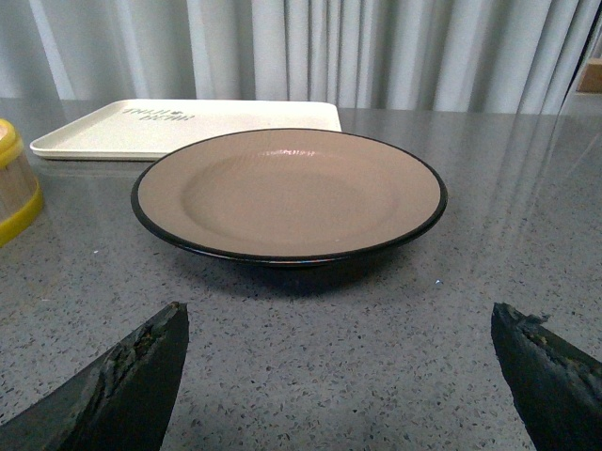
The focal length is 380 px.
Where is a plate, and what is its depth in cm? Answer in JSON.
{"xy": [277, 196], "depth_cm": 32.0}
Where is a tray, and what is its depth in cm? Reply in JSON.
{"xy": [141, 129], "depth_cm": 55.3}
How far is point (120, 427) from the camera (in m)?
0.071
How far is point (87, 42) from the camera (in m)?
0.691
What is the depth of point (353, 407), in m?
0.175
